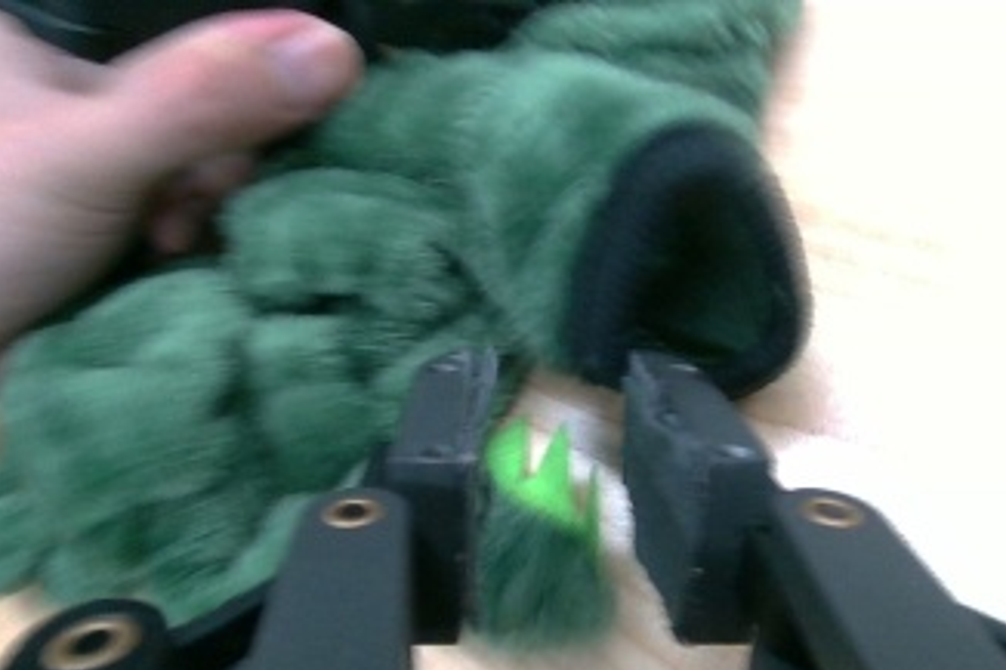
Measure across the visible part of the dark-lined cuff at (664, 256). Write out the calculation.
True size ≈ 3.1 cm
Opposite edges: (580, 250), (802, 267)
Size in the image = √((802 − 580)² + (267 − 250)²) = 223 px
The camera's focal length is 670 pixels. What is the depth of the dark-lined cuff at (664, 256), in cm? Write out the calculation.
Depth = focal length × true size ÷ size in the image = 670 × 3.1 ÷ 223 = 9.3 cm
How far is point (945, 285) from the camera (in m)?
0.12
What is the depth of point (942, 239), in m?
0.13
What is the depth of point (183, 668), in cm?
6.1
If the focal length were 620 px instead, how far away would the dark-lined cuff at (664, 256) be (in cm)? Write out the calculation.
Depth = focal length × true size ÷ size in the image = 620 × 3.1 ÷ 223 = 8.6 cm
